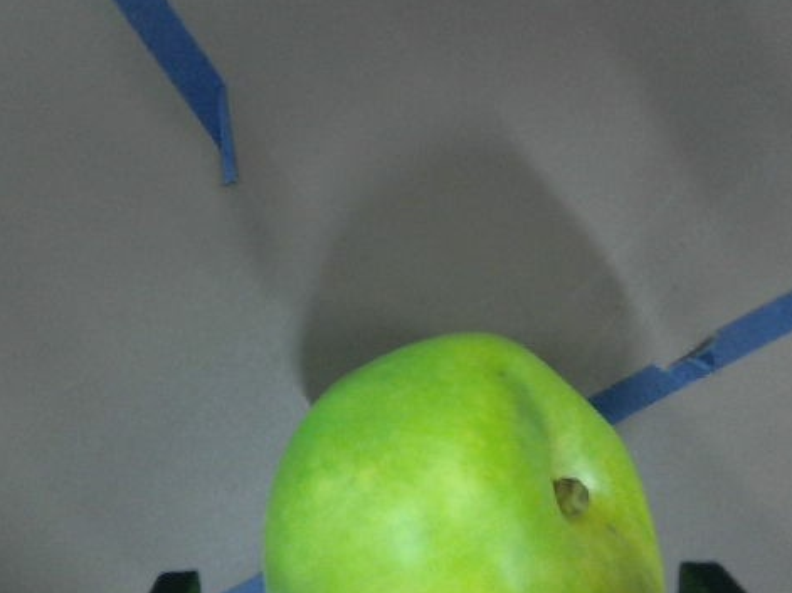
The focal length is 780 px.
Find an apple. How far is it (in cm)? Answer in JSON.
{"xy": [464, 555], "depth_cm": 13.4}
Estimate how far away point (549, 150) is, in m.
0.176
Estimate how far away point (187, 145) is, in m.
0.181
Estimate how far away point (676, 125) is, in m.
0.173
